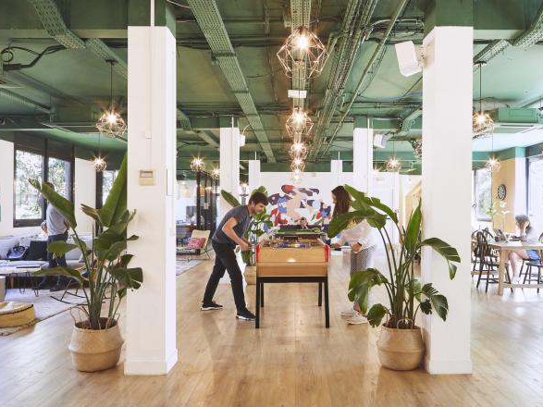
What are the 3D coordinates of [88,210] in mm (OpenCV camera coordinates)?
(-1593, 61, 3914)

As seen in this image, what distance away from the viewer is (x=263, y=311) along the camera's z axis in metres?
6.20

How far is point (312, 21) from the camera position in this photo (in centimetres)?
506

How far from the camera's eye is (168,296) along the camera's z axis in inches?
160

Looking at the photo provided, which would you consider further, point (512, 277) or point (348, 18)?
point (512, 277)

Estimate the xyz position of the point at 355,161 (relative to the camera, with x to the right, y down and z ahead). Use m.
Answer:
(1.84, -0.92, 9.38)

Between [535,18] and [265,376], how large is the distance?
4.37 m

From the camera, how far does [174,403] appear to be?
3308 millimetres

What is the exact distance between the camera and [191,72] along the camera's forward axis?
742 cm

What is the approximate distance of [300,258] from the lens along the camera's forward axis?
5.17m

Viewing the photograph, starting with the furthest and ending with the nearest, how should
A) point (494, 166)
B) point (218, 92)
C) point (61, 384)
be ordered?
point (494, 166) → point (218, 92) → point (61, 384)

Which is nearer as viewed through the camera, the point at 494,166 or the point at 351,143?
the point at 494,166

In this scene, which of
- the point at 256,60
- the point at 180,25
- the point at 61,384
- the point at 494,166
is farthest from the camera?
the point at 494,166

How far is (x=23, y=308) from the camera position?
18.6 feet

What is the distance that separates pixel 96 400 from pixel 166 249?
1.29m

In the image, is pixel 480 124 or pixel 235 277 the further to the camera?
pixel 480 124

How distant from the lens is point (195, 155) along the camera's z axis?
16.4m

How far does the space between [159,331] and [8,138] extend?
30.8ft

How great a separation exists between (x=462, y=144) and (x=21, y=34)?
15.3 ft

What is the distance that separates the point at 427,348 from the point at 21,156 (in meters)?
11.4

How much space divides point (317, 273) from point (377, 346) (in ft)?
4.62

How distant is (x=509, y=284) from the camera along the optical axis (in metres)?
7.19

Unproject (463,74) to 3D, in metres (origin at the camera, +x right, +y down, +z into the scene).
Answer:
(1.73, -1.16, 3.81)
